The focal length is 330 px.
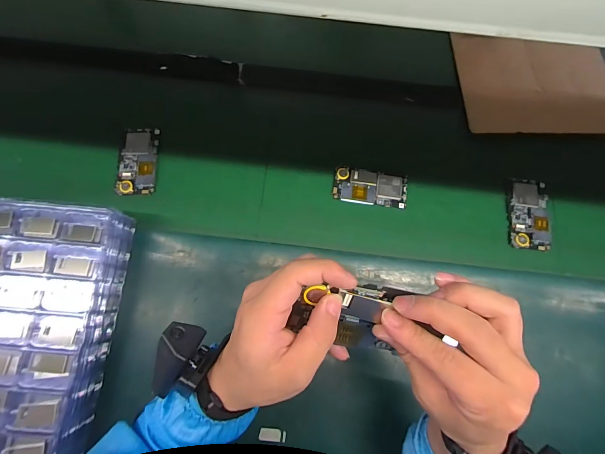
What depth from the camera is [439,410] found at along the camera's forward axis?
0.781 feet

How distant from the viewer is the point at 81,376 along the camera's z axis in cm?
41.6

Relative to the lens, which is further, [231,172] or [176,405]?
[231,172]

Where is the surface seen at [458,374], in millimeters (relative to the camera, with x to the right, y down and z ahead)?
(100, 95, 214)

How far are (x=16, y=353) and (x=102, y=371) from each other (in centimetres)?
10.4

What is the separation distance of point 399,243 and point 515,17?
3.035ft

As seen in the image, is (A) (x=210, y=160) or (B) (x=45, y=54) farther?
(B) (x=45, y=54)

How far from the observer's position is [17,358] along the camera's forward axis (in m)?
0.413

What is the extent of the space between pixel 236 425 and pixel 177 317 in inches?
8.81

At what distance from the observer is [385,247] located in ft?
1.770

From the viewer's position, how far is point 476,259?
0.533m

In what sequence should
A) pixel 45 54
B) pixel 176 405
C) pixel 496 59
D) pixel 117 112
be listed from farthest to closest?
pixel 117 112 → pixel 45 54 → pixel 496 59 → pixel 176 405

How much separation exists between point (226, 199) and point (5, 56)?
0.678 metres

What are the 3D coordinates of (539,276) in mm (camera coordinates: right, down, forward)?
(376, 79, 525)

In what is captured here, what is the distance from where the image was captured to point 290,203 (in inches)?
21.71

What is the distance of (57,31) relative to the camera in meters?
0.807

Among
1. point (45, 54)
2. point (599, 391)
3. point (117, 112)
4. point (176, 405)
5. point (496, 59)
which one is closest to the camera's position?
point (176, 405)

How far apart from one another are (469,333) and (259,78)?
1.874ft

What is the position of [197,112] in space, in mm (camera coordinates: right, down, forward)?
(-193, -211, 595)

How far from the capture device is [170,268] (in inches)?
19.94

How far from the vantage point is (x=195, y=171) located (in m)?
0.567

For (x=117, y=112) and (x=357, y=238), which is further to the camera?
(x=117, y=112)

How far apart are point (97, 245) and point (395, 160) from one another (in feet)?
1.760
